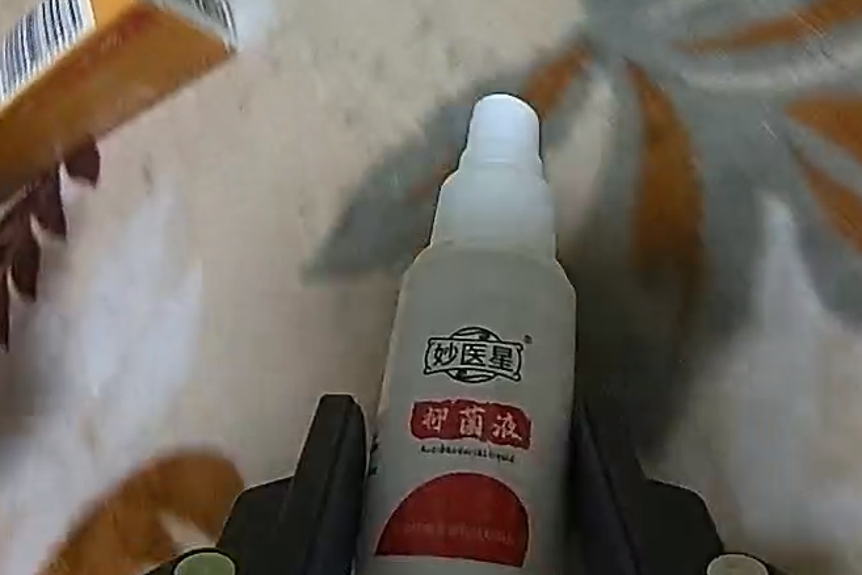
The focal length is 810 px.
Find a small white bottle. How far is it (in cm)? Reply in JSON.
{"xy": [476, 394], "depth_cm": 10.4}
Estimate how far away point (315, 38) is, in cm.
20.5
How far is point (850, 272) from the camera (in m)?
0.123
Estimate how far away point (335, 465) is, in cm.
9.6
